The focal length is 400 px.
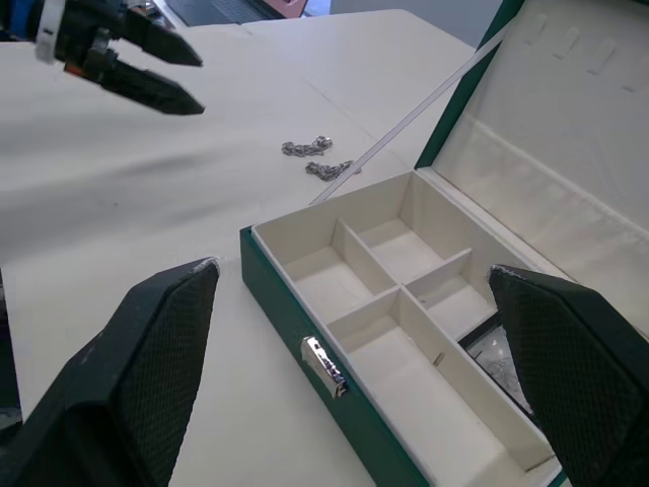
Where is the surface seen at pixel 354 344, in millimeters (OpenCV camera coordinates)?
(22, 75, 291)

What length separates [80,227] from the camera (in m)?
0.334

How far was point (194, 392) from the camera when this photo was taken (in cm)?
8.4

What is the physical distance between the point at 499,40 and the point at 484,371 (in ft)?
0.808

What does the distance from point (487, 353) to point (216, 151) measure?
0.326 m

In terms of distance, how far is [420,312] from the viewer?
0.931ft

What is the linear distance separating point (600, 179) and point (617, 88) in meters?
0.058

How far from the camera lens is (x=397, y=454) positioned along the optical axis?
195 mm

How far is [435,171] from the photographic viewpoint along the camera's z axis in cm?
35.9

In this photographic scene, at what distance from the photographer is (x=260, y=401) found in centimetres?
25.4

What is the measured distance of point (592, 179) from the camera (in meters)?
0.271

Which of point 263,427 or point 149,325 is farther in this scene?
point 263,427

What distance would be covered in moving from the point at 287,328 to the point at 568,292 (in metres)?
0.211

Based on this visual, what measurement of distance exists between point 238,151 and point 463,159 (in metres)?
0.234

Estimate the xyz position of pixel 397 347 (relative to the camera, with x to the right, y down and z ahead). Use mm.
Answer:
(54, 78, 295)

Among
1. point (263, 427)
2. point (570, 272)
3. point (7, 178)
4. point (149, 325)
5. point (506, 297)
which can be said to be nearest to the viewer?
point (149, 325)

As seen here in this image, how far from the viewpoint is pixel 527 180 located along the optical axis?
303 mm

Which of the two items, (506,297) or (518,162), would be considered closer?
(506,297)

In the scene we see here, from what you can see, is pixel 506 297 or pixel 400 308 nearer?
pixel 506 297

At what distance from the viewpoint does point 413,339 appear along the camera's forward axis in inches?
11.76

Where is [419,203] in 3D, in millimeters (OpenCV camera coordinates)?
(84, -35, 353)

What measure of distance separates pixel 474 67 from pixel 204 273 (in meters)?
0.299

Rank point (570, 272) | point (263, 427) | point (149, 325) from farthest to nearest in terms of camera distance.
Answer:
1. point (570, 272)
2. point (263, 427)
3. point (149, 325)
